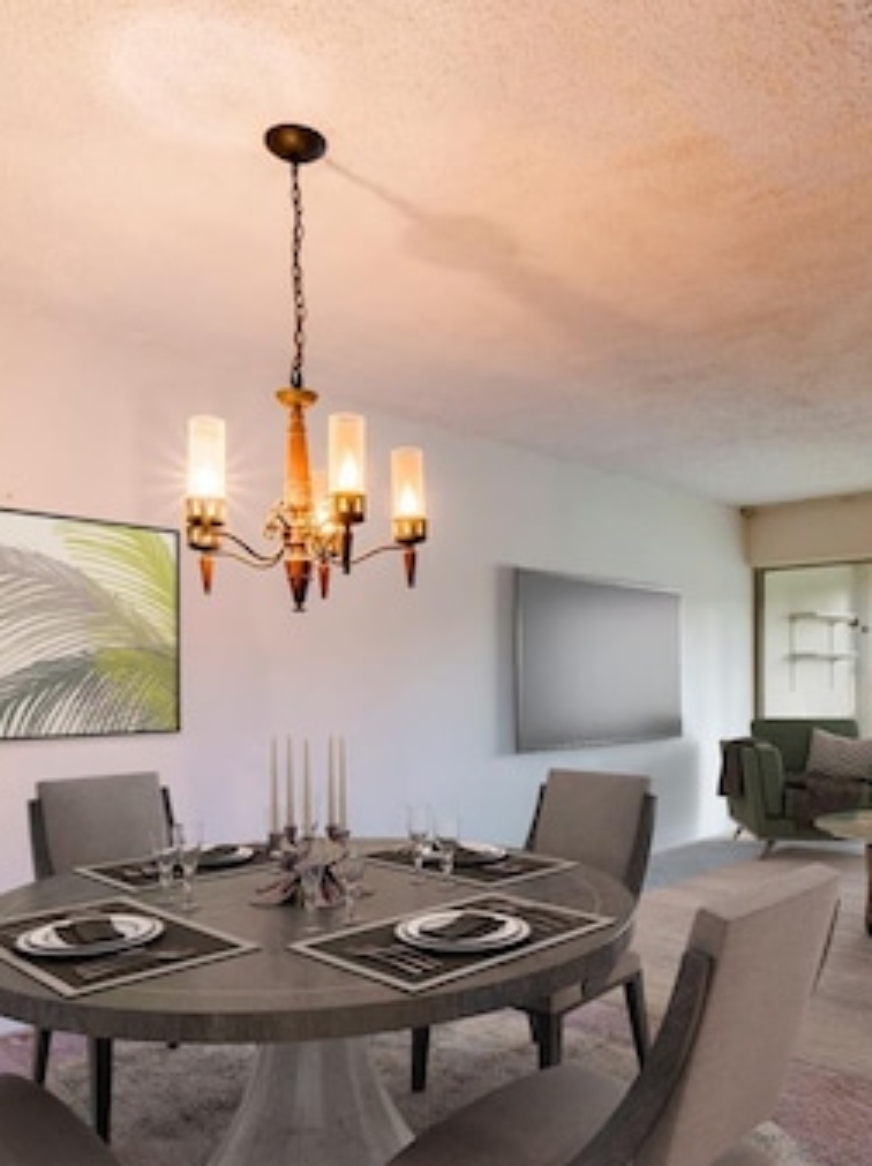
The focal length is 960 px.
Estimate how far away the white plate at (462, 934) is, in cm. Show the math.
Edge pixels: (394, 931), (531, 931)
Physical span: about 24.0 cm
Apparent span = 531 - 394 = 137 px
Depth = focal length * physical span / apparent span = 960 * 24.0 / 137 = 168.2 cm
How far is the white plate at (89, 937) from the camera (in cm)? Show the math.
Edge pixels: (13, 945), (165, 924)
Physical span: about 26.8 cm
Apparent span = sqrt((165 - 13)^2 + (945 - 924)^2) = 153 px
Depth = focal length * physical span / apparent span = 960 * 26.8 / 153 = 168.2 cm
